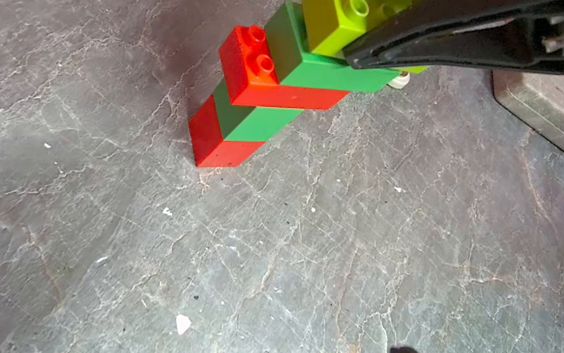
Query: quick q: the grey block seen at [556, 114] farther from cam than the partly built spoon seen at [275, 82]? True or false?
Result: true
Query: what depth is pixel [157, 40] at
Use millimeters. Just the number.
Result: 286
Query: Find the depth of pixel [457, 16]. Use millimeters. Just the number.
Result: 155
